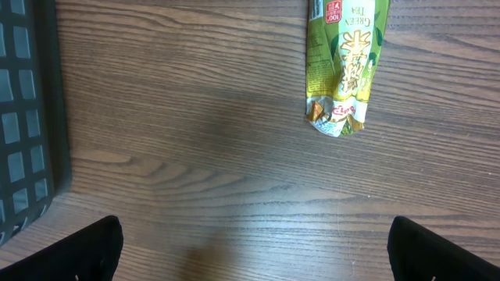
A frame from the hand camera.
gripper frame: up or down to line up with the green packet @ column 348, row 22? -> Shift up.
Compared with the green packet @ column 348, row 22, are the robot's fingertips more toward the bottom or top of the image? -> The robot's fingertips are nearer the bottom of the image than the green packet @ column 348, row 22.
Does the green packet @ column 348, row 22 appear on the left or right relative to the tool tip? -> The green packet @ column 348, row 22? right.
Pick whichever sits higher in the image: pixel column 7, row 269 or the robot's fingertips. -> In the image, the robot's fingertips appear higher than pixel column 7, row 269.
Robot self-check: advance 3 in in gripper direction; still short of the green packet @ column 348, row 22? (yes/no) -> Yes
